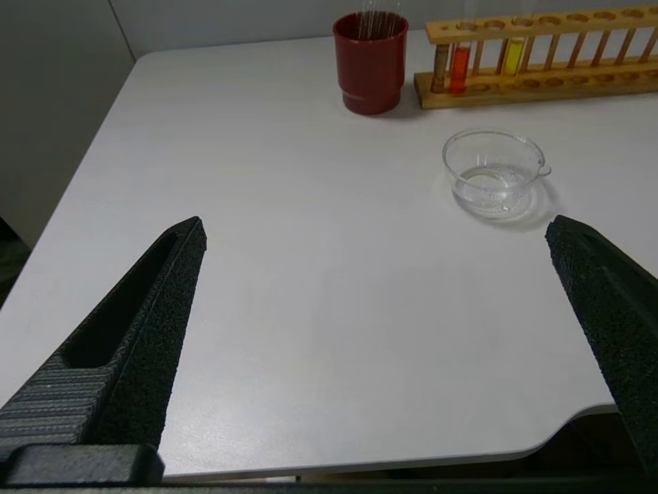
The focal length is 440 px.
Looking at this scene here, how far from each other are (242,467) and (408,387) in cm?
11.5

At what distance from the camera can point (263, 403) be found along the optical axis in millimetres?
296

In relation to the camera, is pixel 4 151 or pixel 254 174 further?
pixel 4 151

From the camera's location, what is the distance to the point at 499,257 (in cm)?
35.7

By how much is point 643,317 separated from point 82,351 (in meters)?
0.103

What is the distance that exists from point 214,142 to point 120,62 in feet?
1.163

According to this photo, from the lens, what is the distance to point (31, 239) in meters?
1.089

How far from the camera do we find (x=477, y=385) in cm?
28.9

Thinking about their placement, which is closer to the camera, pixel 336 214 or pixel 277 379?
pixel 277 379

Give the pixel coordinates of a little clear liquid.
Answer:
(493, 171)

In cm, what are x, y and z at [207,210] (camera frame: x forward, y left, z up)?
(42.6, 11.6, 3.5)

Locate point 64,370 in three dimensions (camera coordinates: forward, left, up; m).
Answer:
(0.075, 0.044, -0.021)

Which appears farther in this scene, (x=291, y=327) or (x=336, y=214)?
(x=336, y=214)

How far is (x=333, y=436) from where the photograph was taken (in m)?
0.277

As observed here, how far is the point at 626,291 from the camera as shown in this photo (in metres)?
0.087

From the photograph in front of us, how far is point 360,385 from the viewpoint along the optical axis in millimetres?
297

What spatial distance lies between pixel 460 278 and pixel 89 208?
0.360 meters

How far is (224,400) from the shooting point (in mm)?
300
